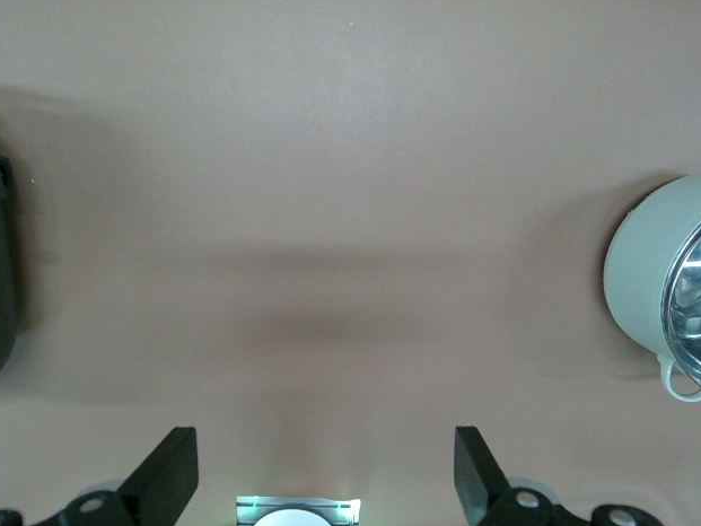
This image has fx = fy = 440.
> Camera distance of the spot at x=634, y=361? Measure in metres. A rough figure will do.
0.62 meters
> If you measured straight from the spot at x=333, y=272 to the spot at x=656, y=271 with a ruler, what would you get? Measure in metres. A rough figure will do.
0.37 meters
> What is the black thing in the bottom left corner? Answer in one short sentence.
It is one of the gripper's fingers.
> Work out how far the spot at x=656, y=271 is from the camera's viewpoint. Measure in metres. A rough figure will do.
0.47 meters
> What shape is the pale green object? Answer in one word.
Round
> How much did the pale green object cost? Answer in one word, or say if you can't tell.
Unknown
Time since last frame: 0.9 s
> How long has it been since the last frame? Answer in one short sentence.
It has been 0.9 s since the last frame.
